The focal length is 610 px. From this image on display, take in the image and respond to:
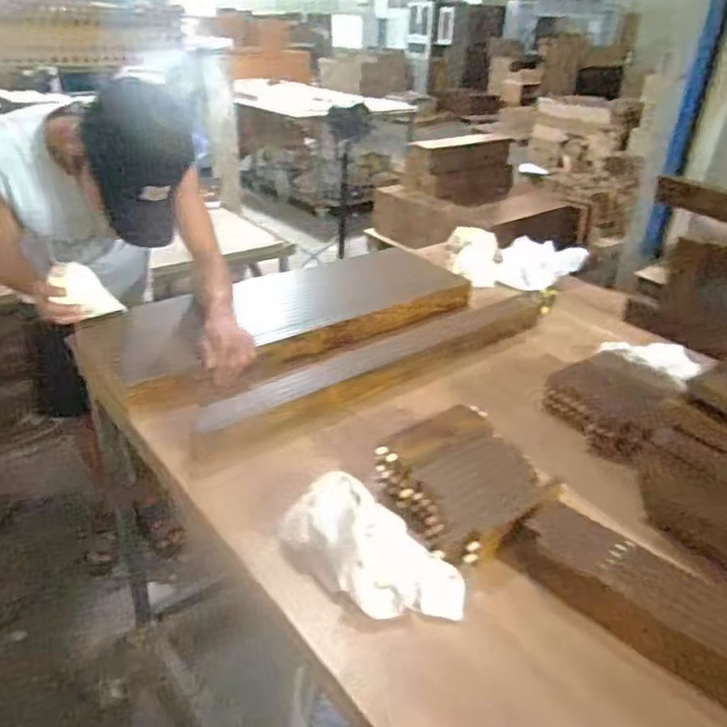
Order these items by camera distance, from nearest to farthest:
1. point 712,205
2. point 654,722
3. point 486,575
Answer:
1. point 654,722
2. point 486,575
3. point 712,205

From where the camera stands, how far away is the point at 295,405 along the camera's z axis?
43.03 inches

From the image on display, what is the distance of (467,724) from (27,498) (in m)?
1.888

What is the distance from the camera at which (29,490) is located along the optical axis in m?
2.058

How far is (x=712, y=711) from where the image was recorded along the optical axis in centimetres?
63.0

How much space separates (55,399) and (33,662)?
835 mm

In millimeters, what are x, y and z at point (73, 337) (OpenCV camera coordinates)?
(-583, -51, 1230)

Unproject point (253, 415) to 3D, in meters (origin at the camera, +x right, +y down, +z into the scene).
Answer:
(-0.187, 0.088, 1.045)

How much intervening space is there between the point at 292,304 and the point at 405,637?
1713 mm

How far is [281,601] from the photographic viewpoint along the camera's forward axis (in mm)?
743

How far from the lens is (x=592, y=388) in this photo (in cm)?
111.2

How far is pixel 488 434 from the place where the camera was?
952mm

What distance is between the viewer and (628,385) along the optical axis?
1118mm

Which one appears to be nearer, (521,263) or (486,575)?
(486,575)

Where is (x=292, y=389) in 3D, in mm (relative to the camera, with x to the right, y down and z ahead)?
(-130, 47, 1116)

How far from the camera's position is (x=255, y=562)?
31.18 inches

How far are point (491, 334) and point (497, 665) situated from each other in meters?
0.735

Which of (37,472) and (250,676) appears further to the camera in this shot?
(37,472)

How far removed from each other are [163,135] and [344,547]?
2.918ft

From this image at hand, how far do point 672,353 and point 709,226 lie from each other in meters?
0.301

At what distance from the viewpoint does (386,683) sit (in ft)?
2.155

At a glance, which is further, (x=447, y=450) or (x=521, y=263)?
(x=521, y=263)

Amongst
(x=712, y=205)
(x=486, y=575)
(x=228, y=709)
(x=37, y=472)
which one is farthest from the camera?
(x=37, y=472)
